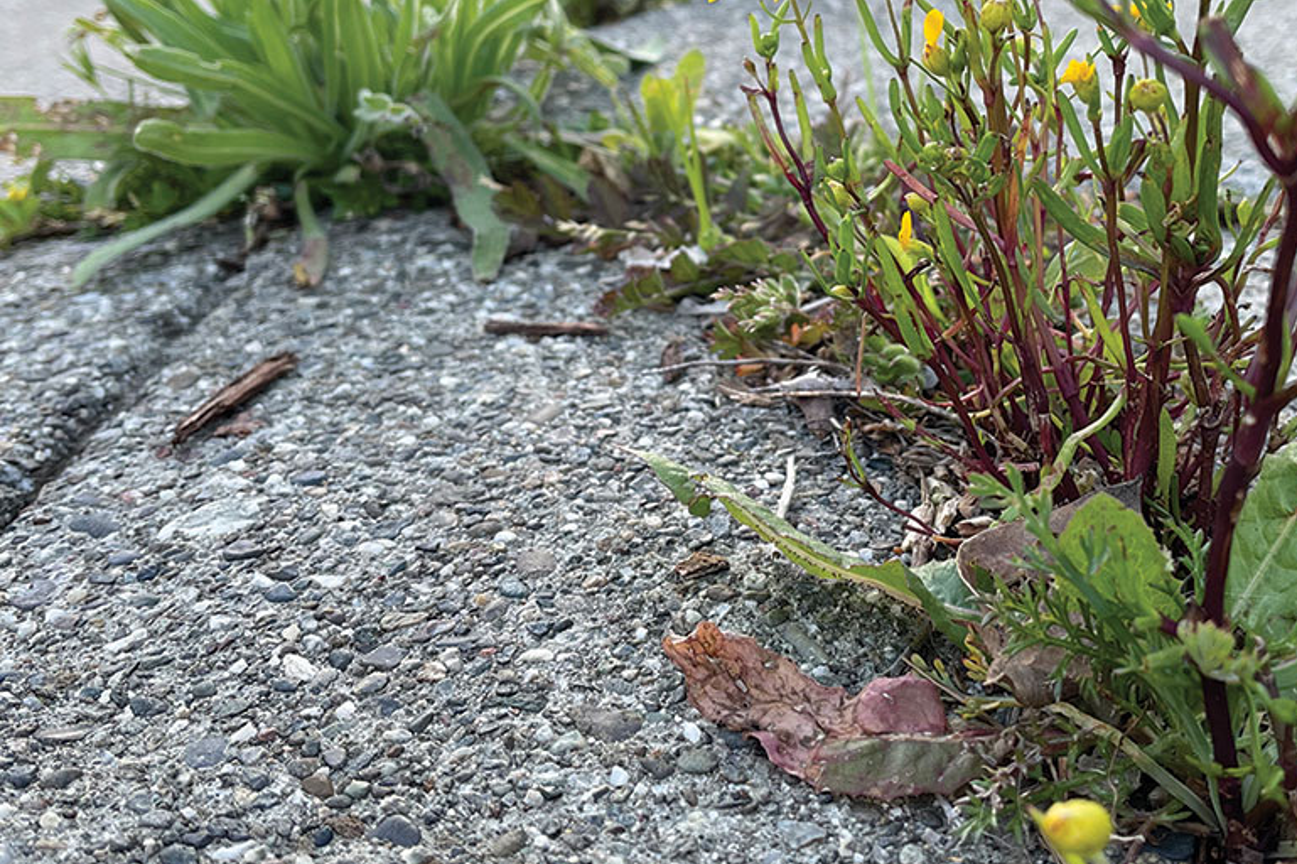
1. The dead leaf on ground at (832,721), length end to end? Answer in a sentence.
The longest side of the dead leaf on ground at (832,721) is approximately 2.0 inches.
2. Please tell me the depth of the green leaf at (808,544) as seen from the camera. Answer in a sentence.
Seen from the camera, the green leaf at (808,544) lies at a depth of 14.9 inches.
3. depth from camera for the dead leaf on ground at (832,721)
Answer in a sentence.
From the lens, the dead leaf on ground at (832,721) is about 14.3 inches away.
